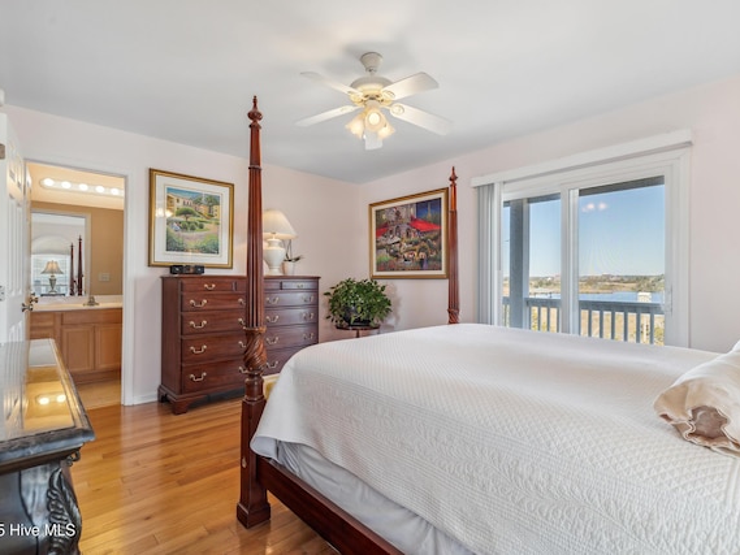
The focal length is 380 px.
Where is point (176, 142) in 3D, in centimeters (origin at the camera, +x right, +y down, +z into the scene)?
(-176, -123, 350)

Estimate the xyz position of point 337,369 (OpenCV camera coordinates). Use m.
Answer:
(-0.13, 0.36, 1.51)

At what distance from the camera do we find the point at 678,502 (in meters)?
0.70

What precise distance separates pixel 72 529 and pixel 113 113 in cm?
314

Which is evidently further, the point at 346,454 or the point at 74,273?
the point at 74,273

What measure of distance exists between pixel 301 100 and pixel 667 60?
2213 mm

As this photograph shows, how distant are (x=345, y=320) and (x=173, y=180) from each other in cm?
217

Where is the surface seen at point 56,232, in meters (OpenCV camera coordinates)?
(-3.67, -0.53, 4.53)

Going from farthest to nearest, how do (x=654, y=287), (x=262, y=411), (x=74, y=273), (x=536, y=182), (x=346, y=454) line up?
(x=74, y=273), (x=536, y=182), (x=654, y=287), (x=262, y=411), (x=346, y=454)

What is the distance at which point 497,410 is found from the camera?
103 cm

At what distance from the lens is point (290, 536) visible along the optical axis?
66.9 inches

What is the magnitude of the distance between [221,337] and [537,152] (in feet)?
10.3

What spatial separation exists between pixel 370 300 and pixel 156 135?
2.52 metres

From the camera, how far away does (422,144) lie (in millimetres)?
3523

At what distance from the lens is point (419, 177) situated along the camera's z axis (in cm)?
426

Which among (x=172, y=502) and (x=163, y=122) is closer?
(x=172, y=502)

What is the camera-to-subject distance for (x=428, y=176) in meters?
4.16

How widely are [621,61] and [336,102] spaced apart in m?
1.74

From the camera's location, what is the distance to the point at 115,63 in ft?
7.24

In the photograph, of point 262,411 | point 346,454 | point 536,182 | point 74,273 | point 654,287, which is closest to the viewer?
point 346,454

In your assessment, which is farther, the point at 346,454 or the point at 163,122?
the point at 163,122

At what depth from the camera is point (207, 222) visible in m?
3.73

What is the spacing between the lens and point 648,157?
2658 millimetres
